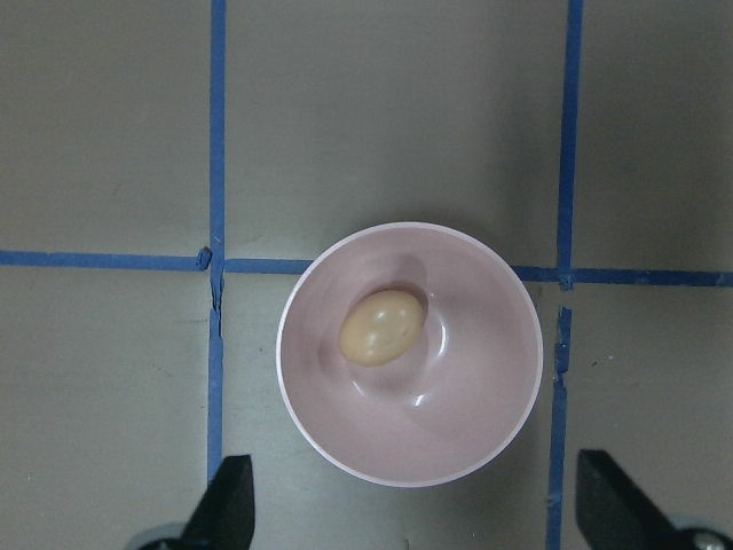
How far does the camera sit from point (639, 337), in millimetres? Use a full sentence.
Answer:
From where the picture was taken, point (639, 337) is about 363 millimetres away.
Tell me the distance from the viewpoint to point (87, 343). I need it in millimetres. Use a full sentence.
Answer:
The range from the camera to point (87, 343) is 372 millimetres.
What's the depth of point (668, 144) in this frame, in millimetres? Use a full sentence.
Answer:
Looking through the camera, point (668, 144) is about 355 millimetres away.
Report the depth value at point (653, 116). I need it in millimetres. Use a full sentence.
Answer:
The range from the camera to point (653, 116) is 354 millimetres.
